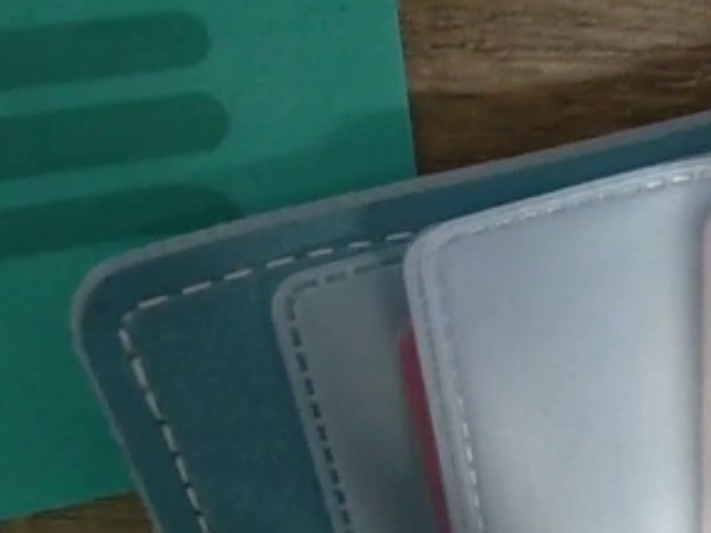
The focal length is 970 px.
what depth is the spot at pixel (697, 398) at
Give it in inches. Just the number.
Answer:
3.0
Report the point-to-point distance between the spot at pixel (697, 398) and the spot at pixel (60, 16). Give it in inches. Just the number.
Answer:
2.1
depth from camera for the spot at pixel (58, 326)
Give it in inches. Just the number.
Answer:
3.0
